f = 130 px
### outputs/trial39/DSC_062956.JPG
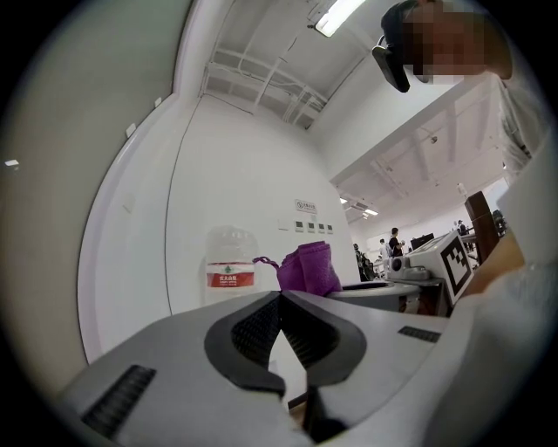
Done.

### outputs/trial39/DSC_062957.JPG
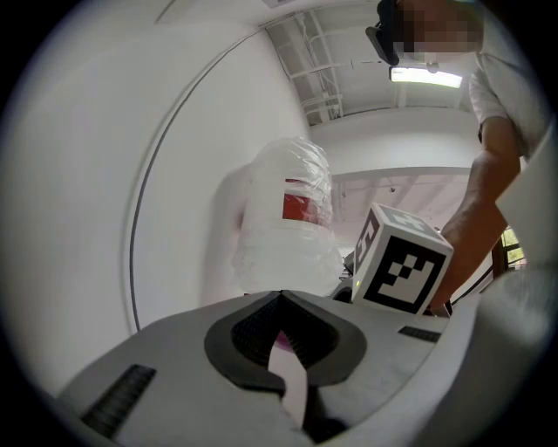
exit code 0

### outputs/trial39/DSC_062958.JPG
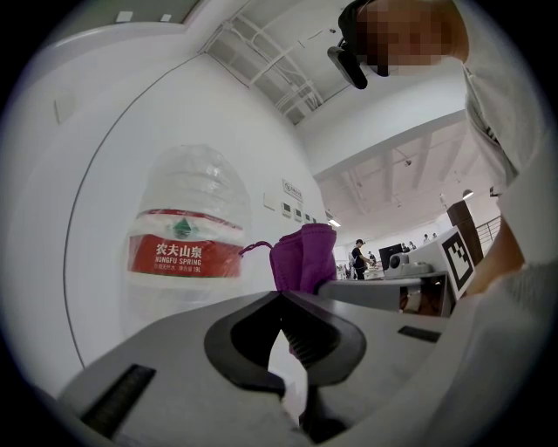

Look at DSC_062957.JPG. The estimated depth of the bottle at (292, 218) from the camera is 26.8 cm.
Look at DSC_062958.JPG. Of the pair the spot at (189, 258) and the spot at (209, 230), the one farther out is the spot at (209, 230).
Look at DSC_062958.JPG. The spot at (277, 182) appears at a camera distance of 88.0 cm.
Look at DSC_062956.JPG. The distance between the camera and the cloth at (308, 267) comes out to 12.8 cm.
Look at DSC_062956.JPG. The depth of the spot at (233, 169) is 96.6 cm.
